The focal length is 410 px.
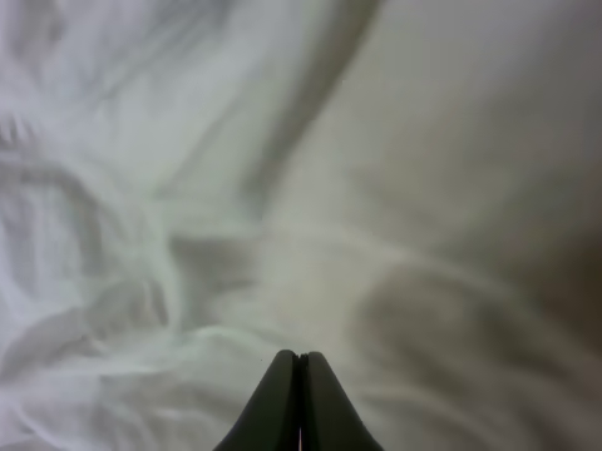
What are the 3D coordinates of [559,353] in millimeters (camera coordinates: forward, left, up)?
(109, -70, -35)

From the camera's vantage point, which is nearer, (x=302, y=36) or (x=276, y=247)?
(x=302, y=36)

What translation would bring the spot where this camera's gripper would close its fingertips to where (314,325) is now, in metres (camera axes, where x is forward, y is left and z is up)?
(0.061, -0.006, -0.004)

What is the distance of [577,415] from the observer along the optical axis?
0.111 metres

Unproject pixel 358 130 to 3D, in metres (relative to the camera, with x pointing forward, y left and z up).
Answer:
(0.126, -0.018, 0.029)

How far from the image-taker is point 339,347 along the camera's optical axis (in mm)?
152

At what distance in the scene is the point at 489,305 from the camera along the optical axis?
0.117m

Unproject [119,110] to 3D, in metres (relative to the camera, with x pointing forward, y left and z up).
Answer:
(0.190, 0.085, 0.054)

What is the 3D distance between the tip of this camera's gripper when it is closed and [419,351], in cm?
5.5

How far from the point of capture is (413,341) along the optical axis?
134 millimetres

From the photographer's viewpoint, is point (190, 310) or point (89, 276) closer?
point (190, 310)

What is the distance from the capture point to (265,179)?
0.151m

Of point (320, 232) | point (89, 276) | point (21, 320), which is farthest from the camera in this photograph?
point (21, 320)

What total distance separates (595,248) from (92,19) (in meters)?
0.214

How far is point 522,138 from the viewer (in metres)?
0.102

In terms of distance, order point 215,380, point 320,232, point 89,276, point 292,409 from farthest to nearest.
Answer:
1. point 89,276
2. point 215,380
3. point 320,232
4. point 292,409

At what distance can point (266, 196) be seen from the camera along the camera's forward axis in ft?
0.502

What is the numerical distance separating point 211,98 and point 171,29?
0.033 m

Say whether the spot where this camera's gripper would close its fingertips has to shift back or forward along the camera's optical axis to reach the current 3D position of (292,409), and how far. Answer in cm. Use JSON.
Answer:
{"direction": "back", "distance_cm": 2.3}

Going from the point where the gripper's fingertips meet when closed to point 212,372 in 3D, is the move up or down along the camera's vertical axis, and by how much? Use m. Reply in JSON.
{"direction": "down", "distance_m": 0.037}

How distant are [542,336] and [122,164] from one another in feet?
0.617

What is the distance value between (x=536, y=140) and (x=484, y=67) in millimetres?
23

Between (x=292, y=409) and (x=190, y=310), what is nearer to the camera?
(x=292, y=409)

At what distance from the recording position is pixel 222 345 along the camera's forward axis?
7.47 inches

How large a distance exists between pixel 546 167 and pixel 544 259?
0.079 ft

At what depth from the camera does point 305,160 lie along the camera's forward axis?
0.140m

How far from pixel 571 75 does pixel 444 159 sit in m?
0.034
